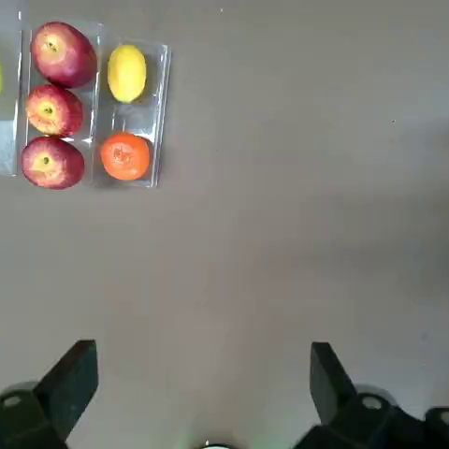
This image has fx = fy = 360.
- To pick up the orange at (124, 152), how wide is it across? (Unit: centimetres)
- 7.4 centimetres.
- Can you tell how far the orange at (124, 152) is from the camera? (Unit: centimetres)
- 55.6 centimetres.
